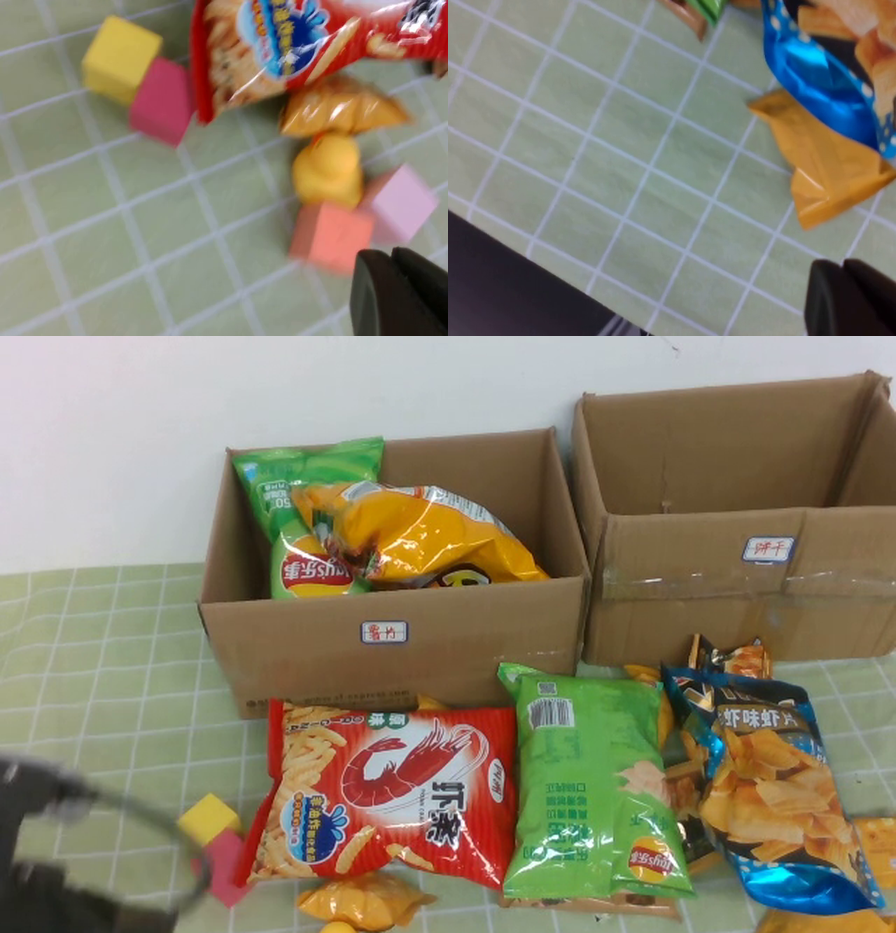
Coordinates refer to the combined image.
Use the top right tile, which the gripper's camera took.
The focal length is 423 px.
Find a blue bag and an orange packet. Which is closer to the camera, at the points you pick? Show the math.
Blue bag: at (818, 73), depth ≈ 24.1 cm
Orange packet: at (826, 168), depth ≈ 26.5 cm
Depths: 24.1 < 26.5
Answer: blue bag
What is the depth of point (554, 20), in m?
0.294
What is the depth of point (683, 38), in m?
0.294
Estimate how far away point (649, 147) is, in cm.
29.5
